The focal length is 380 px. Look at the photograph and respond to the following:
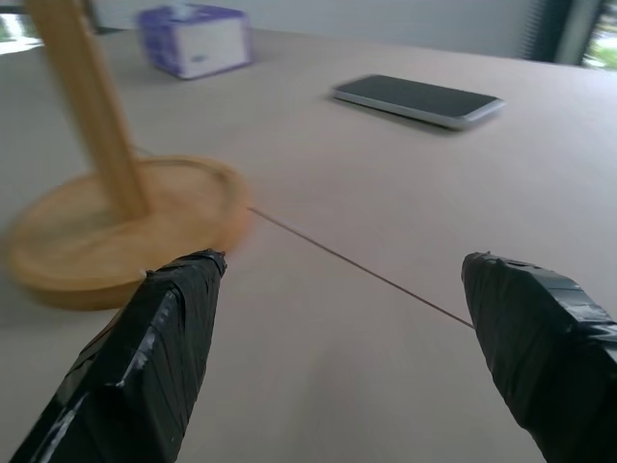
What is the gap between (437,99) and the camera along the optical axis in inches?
12.92

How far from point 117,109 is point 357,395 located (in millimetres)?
153

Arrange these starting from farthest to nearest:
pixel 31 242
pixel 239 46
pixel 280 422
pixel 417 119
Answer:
1. pixel 239 46
2. pixel 417 119
3. pixel 31 242
4. pixel 280 422

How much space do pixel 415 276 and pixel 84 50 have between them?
0.166 m

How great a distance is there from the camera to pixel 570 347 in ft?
0.200

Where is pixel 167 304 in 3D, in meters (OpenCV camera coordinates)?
(-0.024, 0.013, 0.066)

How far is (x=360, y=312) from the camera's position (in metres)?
0.155

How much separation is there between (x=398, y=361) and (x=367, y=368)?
0.038ft

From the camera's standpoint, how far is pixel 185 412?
72 millimetres

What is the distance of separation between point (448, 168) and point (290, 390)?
0.184m

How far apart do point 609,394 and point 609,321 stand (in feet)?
0.040

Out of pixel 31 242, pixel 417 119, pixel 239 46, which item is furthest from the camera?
pixel 239 46

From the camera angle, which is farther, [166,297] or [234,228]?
[234,228]

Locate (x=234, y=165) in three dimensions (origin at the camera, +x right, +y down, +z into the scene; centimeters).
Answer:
(-4.8, -4.6, 26.4)

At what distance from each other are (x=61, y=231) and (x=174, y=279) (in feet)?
0.510

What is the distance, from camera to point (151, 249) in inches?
6.96

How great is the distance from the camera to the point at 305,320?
5.93 inches

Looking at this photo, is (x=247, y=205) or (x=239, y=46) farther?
(x=239, y=46)

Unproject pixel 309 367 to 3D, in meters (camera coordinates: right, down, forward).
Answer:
(0.002, 0.048, 0.132)

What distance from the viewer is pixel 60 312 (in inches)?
6.43

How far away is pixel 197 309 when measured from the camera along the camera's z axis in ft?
0.259

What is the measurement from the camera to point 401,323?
0.148m
